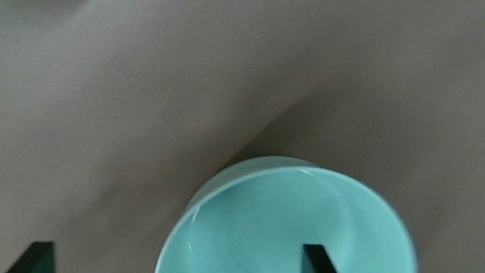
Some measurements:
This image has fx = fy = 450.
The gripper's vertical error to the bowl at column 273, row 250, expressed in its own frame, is 0.030 metres down.
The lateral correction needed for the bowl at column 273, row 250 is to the right.
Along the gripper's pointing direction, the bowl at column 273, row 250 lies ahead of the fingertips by 0.068 metres.
